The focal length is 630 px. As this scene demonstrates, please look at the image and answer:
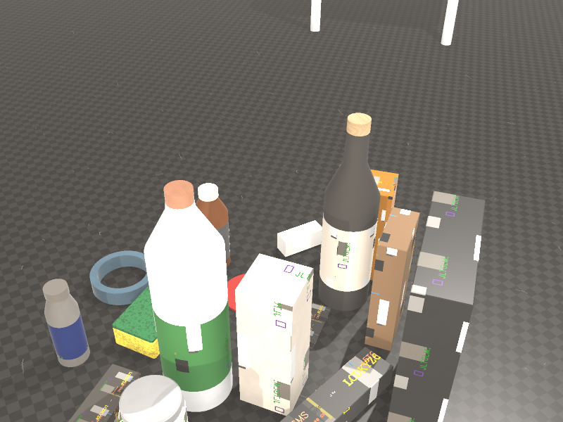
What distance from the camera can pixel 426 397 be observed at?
0.659 meters

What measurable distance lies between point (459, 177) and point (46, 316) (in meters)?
0.802

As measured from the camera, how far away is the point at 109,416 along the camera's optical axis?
74.2cm

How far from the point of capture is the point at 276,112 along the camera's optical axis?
1.439 metres

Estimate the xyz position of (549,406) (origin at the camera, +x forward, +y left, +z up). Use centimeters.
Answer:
(80.2, -34.3, -25.0)

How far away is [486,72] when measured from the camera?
162.8 centimetres

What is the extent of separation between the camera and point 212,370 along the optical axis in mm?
755

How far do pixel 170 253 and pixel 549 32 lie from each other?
161.9 centimetres

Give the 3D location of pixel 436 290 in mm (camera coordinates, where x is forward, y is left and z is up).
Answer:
(584, -144, -74)

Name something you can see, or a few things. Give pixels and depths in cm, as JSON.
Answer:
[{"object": "bottle", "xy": [65, 324], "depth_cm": 80.0}, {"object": "box", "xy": [390, 277], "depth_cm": 79.8}]

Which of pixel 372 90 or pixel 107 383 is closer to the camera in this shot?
pixel 107 383

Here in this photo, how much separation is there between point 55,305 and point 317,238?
43.5 cm

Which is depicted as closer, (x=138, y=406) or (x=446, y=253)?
(x=446, y=253)

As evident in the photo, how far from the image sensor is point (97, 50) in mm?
1719

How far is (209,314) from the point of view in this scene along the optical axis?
2.297ft

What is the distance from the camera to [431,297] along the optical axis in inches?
22.80

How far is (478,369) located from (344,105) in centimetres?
78.5

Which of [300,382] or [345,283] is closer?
[300,382]
